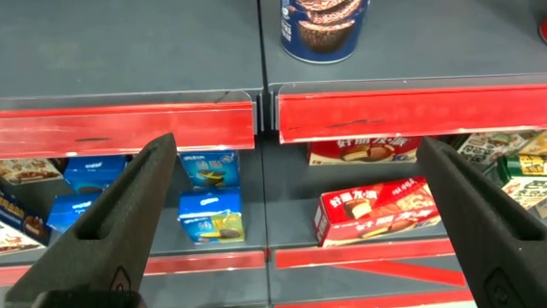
direct distance the red box @ x=379, y=208–pixel x=306, y=56:
31.7 centimetres
the blue tub @ x=326, y=16 depth estimate:
21.7 centimetres
camera depth of pixel x=169, y=237:
53.6 centimetres
point-to-point distance pixel x=127, y=194–the blue tub @ x=326, y=16:
18.3 centimetres
depth to the red box @ x=379, y=208:
48.1 centimetres
